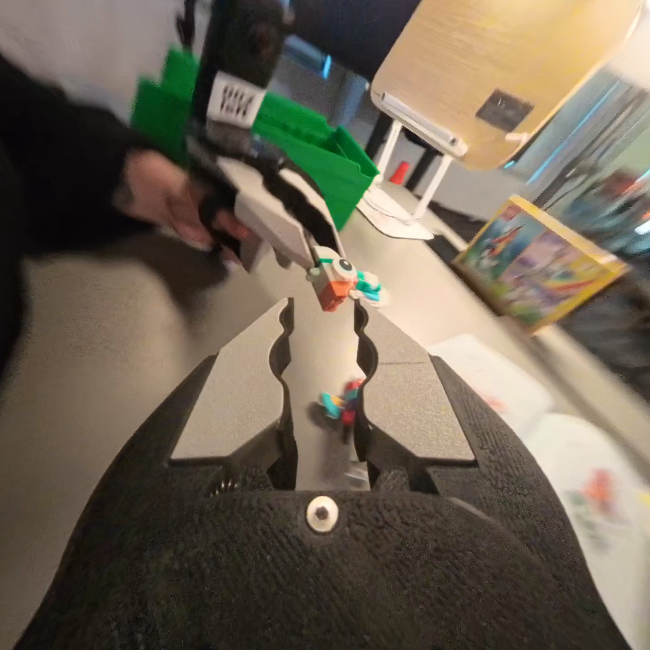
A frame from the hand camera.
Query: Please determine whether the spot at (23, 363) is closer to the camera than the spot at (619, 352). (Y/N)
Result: Y
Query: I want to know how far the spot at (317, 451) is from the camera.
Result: 193 millimeters
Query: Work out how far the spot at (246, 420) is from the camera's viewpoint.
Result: 72 millimeters
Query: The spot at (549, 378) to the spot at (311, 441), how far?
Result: 375 millimeters
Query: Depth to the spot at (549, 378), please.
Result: 383 millimeters
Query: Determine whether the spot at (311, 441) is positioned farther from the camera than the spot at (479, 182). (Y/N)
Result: N
